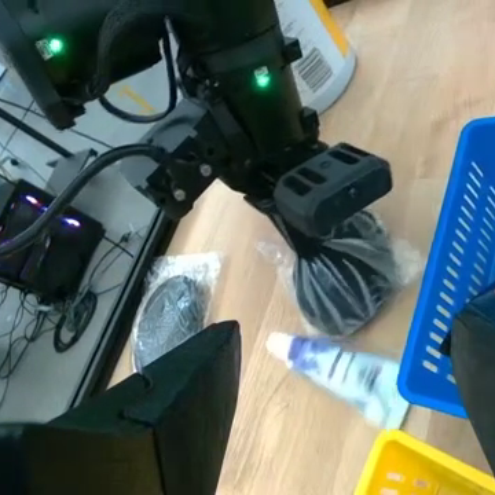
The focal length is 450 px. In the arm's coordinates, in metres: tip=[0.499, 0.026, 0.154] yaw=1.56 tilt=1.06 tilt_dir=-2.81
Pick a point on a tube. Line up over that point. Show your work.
Tube: pixel (338, 371)
Spot straight below the gripper: (486, 445)
Gap right in the picture ≈ -0.071 m
Gap up in the picture ≈ 0.046 m
Picture right, in the arm's axes = (cos(yaw), sin(yaw)) = (cos(1.56), sin(1.56)) = (0.011, 1.000)
Picture up, in the arm's axes = (-sin(yaw), cos(yaw)) = (-1.000, 0.011)
Move = gap right × picture right + gap up × picture up = -0.071 × (0.011, 1.000) + 0.046 × (-1.000, 0.011) = (-0.047, -0.070) m
New position = tip + move = (0.499, 0.026) + (-0.047, -0.070) = (0.452, -0.044) m
Length of the move = √((-0.047)² + (-0.070)²) = 0.084 m
Lined up before moving (within 0.02 m)? 0.084 ≥ 0.02, so no
